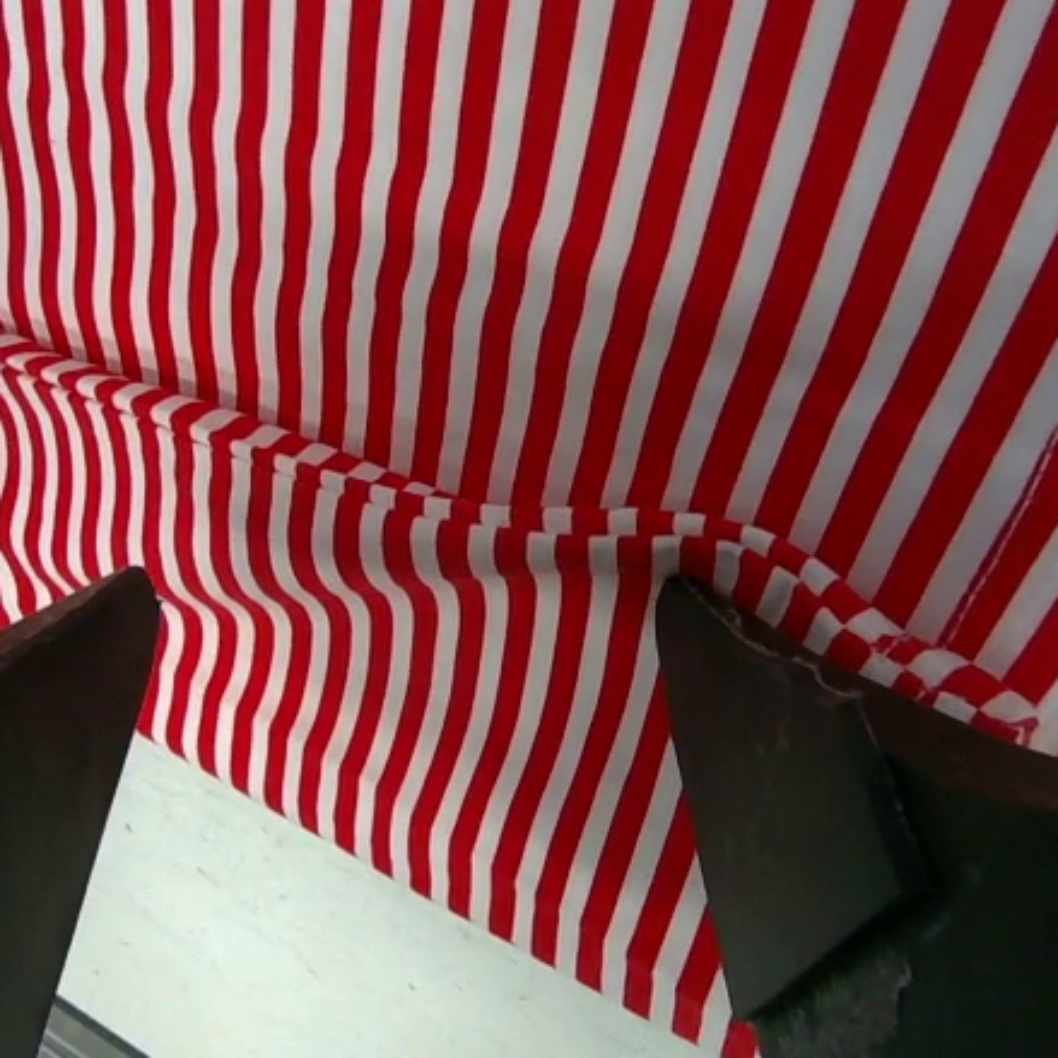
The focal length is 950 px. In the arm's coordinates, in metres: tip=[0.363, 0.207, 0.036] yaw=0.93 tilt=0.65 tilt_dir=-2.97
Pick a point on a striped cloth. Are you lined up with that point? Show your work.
Striped cloth: at (430, 275)
Spot straight below the gripper: (454, 553)
Offset right in the image ≈ -0.007 m
Offset up in the image ≈ 0.047 m
Image right, in the arm's axes = (cos(yaw), sin(yaw)) = (cos(0.93), sin(0.93)) = (0.598, 0.802)
Image up, in the arm's axes = (-sin(yaw), cos(yaw)) = (-0.802, 0.598)
Move = offset right × image right + offset up × image up = -0.007 × (0.598, 0.802) + 0.047 × (-0.802, 0.598) = (-0.042, 0.022) m
New position = tip + move = (0.363, 0.207) + (-0.042, 0.022) = (0.321, 0.229) m
Length of the move = √((-0.042)² + 0.022²) = 0.047 m
Lined up (within 0.02 m)? 0.047 ≥ 0.02, so no
